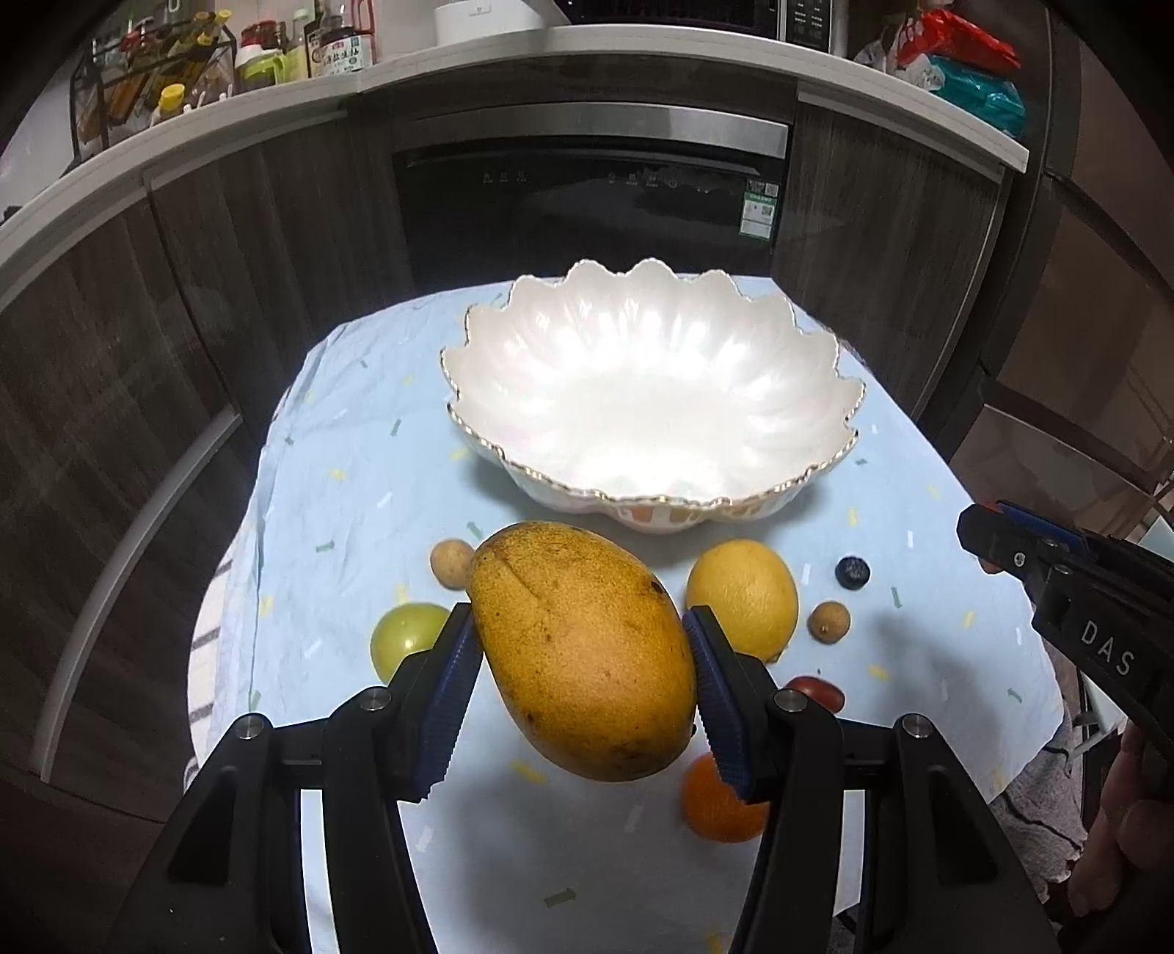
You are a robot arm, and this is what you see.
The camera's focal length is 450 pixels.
- Is the mango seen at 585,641 broader than 20 millimeters? Yes or no?
= Yes.
- In the photo, is the green fruit seen at 405,630 further right or further left than the lemon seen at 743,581?
= left
- In the image, should the bowl seen at 654,398 move up or down to reach the mango?
= down
- From the lemon seen at 743,581, in which camera directions and by how much does the bowl seen at 654,398 lie? Left/right, up/down, forward/back please. Use mm. A rough figure will do.
= left 15, up 113, forward 149
- The bowl seen at 654,398 remains still. In the picture, must the green fruit seen at 405,630 travel down or up to get to it?
= up
- Which way across the photo must the mango be dragged so that it reaches the green fruit seen at 405,630? Answer right or left.
= left
- The mango is fixed in place. Closer to the camera or farther from it: which way does the lemon have to go to reach it?
= closer
- If the bowl seen at 654,398 were pushed to the green fruit seen at 405,630, would it move closer to the viewer or farther from the viewer?
= closer
